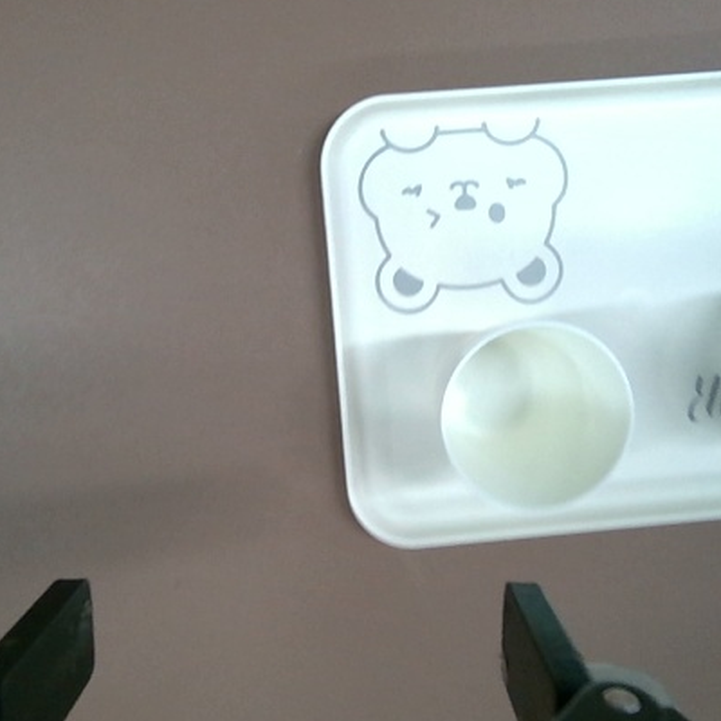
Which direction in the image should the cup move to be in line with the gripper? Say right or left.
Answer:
Left.
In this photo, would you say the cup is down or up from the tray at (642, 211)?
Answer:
Down.
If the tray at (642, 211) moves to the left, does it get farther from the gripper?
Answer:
No.
